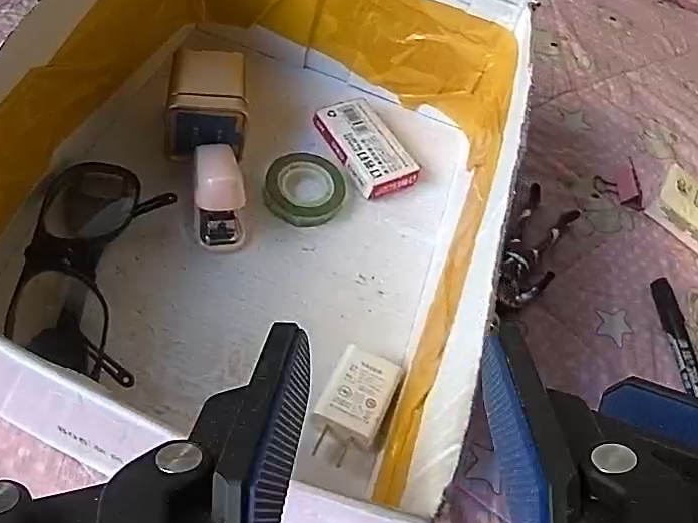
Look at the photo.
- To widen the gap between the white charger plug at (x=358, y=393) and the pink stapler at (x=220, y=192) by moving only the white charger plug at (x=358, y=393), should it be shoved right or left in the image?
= right
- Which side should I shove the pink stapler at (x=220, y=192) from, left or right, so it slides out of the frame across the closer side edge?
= right
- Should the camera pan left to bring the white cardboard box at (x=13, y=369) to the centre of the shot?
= yes
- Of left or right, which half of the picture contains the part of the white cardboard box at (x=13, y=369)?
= left
